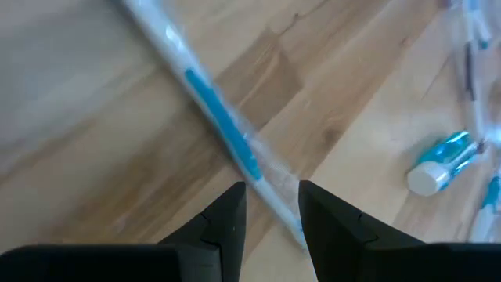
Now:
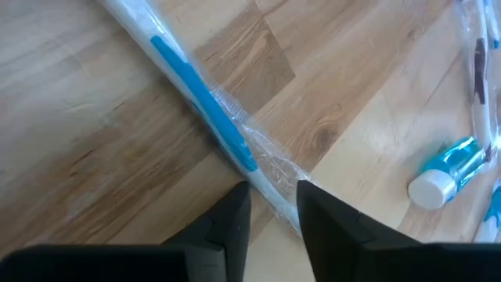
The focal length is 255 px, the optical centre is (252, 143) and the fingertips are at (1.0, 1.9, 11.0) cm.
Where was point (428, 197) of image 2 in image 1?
[424, 185]
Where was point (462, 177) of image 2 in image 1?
[454, 167]
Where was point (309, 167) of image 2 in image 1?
[317, 162]
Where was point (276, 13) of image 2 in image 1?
[288, 34]
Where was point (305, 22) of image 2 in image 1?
[310, 39]
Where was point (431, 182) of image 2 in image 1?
[427, 172]
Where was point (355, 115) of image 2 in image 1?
[356, 115]
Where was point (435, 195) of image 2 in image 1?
[430, 184]
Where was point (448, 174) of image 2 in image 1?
[442, 165]
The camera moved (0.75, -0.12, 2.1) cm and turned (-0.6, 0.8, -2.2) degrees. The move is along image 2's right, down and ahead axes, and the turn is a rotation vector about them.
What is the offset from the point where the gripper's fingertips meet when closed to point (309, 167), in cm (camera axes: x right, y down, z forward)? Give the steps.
Match in image 1: (317, 162)
Lens distortion: small
Without the rotation = (317, 162) rotated by (0.6, -0.8, 2.2) degrees = (312, 162)
Disparity in y = 162 - 167 = -5 px, too small to triangulate
Estimated depth ≈ 11.4 cm
Right of the camera = (x - centre x) × depth / focal length = (309 - 252) × 11.4 / 255 = 2.5 cm
Down from the camera = (y - centre y) × depth / focal length = (167 - 143) × 11.4 / 255 = 1.1 cm
From the fingertips = (right, down, depth) - fingertips = (2.5, 1.1, 11.4) - (1.0, 1.9, 11.0) = (1.5, -0.8, 0.4) cm
Between the fingers? maybe
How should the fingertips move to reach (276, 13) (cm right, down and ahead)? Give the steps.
Match in image 1: (288, 34)
Lens distortion: small
Without the rotation = (288, 34) rotated by (0.6, -0.8, 2.2) degrees = (289, 32)
Disparity in y = 32 - 13 = 19 px
Pixels from centre = 32 - 143 = -111 px
Depth = (focal length × move down - pixels from centre × move ahead) / disparity = (255 × (-0.12) - (-111) × 2.1) / 19 = (-30.6 - (-233.1)) / 19 = 202.5 / 19 = 10.7 cm
Right of the camera = (x - centre x) × depth / focal length = (276 - 252) × 10.7 / 255 = 1.0 cm
Down from the camera = (y - centre y) × depth / focal length = (13 - 143) × 10.7 / 255 = -5.5 cm
From the fingertips = (right, down, depth) - fingertips = (1.0, -5.5, 10.7) - (1.0, 1.9, 11.0) = (0.0, -7.4, -0.3) cm
Between the fingers? no
